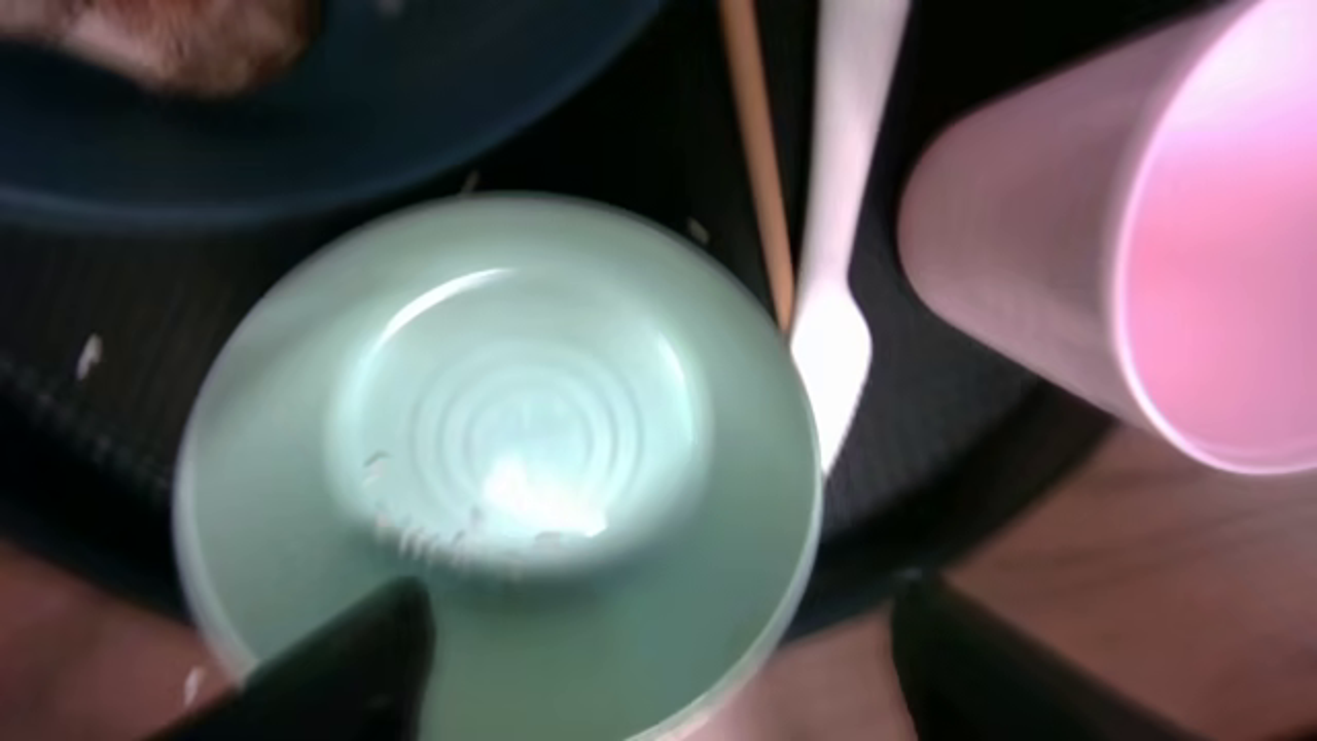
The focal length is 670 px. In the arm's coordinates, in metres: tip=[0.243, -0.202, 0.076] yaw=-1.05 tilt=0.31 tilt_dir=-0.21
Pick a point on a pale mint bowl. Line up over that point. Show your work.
Pale mint bowl: pixel (505, 441)
Spot straight below the gripper: (596, 440)
Error right in the image ~ -0.022 m
Error up in the image ~ 0.001 m
Image right, in the arm's axes = (cos(yaw), sin(yaw)) = (cos(-1.05), sin(-1.05)) = (0.498, -0.867)
Image up, in the arm's axes = (-sin(yaw), cos(yaw)) = (0.867, 0.498)
Move = error right * image right + error up * image up = -0.022 * (0.498, -0.867) + 0.001 * (0.867, 0.498) = (-0.010, 0.020) m
Target = tip + move = (0.243, -0.202) + (-0.010, 0.020) = (0.233, -0.182) m
Distance to move = sqrt((-0.010)**2 + 0.020**2) = 0.022 m
Lined up already (within 0.02 m)? 0.022 >= 0.02, so no
